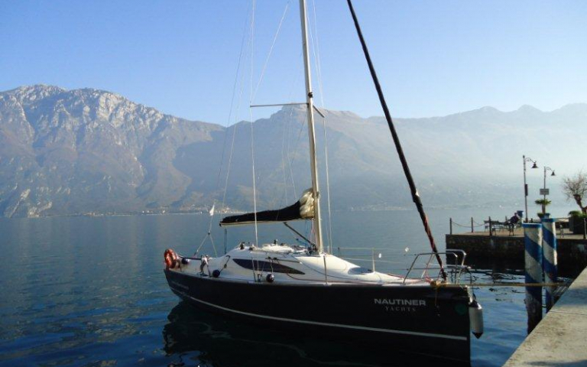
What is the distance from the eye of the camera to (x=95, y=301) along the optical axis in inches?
792

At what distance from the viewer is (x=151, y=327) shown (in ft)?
50.2

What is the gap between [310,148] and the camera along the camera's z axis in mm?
13898

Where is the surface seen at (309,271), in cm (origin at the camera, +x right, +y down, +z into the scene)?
(50, 277, 1279)

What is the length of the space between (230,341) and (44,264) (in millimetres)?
28360

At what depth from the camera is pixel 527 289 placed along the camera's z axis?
1218cm

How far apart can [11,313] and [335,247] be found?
1285 inches

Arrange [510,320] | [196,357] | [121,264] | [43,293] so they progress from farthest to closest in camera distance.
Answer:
[121,264], [43,293], [510,320], [196,357]

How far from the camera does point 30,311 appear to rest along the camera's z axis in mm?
18031

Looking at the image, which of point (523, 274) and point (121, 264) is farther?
point (121, 264)

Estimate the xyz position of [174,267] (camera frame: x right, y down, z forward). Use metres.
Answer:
(-5.33, 3.75, 18.08)

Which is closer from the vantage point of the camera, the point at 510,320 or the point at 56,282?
the point at 510,320

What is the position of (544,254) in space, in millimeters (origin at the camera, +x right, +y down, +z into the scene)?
(8519, 2425, 13688)

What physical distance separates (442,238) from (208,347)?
48.7 meters

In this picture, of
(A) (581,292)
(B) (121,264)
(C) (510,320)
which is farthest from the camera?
(B) (121,264)

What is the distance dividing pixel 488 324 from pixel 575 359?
8.70m

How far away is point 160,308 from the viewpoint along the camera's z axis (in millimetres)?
18250

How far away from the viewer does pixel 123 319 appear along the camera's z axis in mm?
16547

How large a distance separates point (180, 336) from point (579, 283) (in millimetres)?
12376

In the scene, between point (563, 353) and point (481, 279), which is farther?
point (481, 279)

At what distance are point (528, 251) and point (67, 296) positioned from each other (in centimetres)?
2152

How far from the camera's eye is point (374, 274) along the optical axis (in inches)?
484

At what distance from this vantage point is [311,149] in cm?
1405
